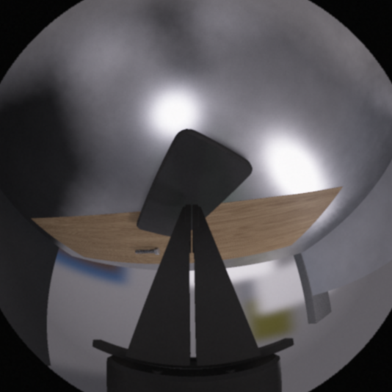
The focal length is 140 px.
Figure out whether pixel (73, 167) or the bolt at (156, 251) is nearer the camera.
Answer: Going with pixel (73, 167).
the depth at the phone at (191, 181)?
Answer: It's 4.6in away.
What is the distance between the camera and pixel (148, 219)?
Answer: Roughly 6.2in from the viewpoint.
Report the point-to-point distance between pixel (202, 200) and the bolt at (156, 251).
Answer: Around 6.4in.
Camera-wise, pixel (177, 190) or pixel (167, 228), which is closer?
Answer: Pretty sure it's pixel (177, 190).
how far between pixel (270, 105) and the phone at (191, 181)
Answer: The distance is about 3.4in.
